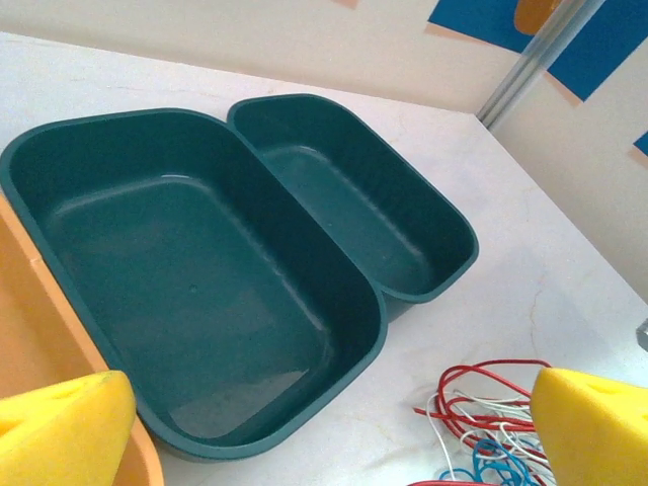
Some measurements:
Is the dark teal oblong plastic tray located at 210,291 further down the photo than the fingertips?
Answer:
No.
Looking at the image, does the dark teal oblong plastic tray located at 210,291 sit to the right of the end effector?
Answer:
No.
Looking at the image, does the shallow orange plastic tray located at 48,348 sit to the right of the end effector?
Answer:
No.
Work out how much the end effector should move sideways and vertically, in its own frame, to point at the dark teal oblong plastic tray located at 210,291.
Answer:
It's 88 mm to the left and 88 mm down.
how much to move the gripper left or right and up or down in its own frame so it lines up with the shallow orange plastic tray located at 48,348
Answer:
To center the shallow orange plastic tray located at 48,348 on the tool axis, the gripper moves 152 mm to the left and 72 mm down.
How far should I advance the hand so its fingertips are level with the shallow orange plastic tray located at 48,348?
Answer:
97 mm ahead.
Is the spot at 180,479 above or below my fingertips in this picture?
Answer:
The spot at 180,479 appears below the fingertips in the picture.
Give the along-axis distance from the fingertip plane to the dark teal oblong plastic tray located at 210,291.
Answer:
Roughly 180 mm.
